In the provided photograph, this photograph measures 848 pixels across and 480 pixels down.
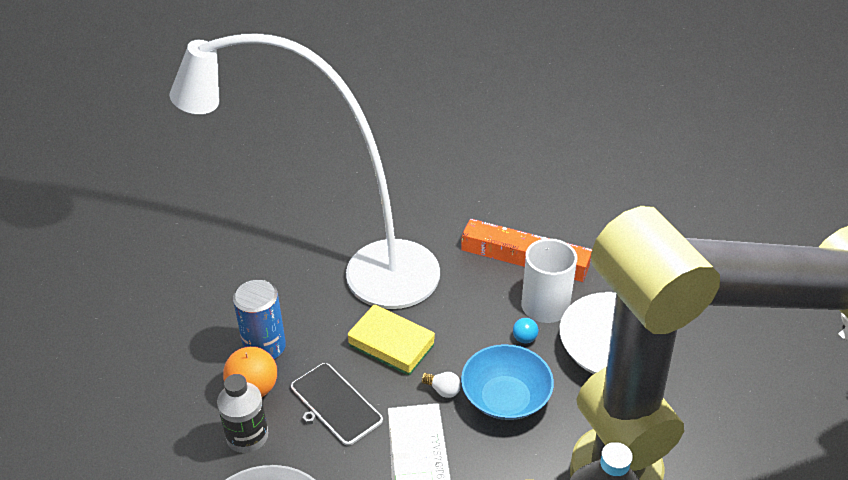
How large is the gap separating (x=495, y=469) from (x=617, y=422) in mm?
225

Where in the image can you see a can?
(260, 317)

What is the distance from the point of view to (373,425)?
4.492 ft

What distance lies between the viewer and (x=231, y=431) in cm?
131.4

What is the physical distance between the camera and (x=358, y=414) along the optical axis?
4.538ft

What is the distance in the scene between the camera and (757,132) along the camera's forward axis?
1886mm

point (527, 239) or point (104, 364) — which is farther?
point (527, 239)

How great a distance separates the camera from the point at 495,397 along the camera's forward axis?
140.9cm

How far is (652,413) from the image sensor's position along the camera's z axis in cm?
116.3

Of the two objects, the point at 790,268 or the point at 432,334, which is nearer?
the point at 790,268

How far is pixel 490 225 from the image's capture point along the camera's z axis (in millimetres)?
1635

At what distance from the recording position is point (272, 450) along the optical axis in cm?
134.8

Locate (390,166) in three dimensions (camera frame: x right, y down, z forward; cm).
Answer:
(-6.4, -14.1, 181.4)

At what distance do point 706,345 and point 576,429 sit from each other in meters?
0.272

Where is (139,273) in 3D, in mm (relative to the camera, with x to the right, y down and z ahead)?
(-483, 57, 1608)

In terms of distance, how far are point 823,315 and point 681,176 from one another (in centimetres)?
38.8

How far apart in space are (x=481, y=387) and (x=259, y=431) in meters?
0.333

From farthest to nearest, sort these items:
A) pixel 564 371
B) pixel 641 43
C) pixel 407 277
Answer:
pixel 641 43 > pixel 407 277 > pixel 564 371

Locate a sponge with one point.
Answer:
(391, 339)
